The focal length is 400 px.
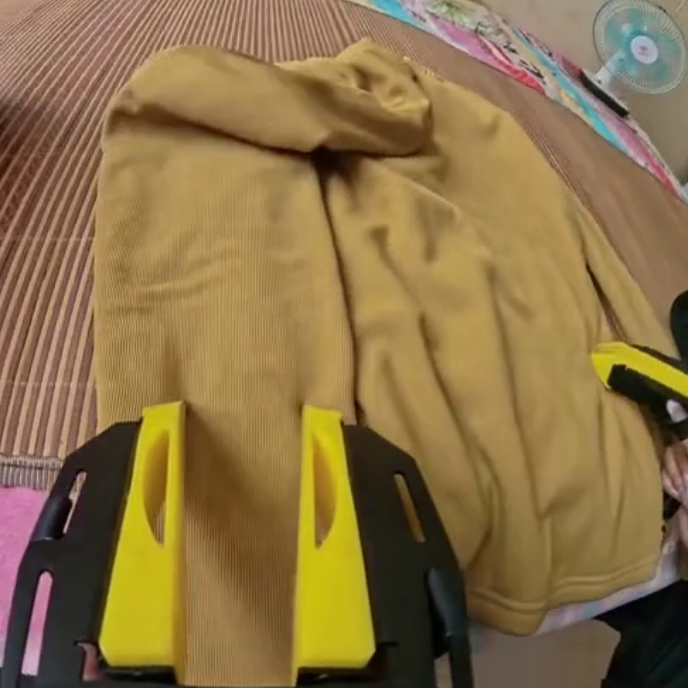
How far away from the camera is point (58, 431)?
16.7 cm

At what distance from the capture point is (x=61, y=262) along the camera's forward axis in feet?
0.70

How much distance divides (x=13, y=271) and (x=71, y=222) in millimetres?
54

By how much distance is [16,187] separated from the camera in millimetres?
230

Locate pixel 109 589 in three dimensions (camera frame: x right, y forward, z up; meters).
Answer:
(-0.042, 0.055, -0.045)

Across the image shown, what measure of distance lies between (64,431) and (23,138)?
0.28m

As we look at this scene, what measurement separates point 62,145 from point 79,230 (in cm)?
11.3

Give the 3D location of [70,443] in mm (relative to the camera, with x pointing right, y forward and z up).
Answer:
(-137, 165, -47)

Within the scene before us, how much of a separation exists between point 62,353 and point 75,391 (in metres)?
0.03

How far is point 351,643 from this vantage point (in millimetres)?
58

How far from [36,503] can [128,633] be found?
15.5 cm

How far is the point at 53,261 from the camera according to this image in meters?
0.21

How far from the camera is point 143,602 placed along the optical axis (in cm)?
5.5

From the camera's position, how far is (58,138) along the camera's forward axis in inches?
10.54

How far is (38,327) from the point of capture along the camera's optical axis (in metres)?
0.19

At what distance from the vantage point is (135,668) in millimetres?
45

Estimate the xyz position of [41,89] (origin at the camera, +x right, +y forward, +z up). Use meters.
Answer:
(-0.285, 0.295, 0.286)
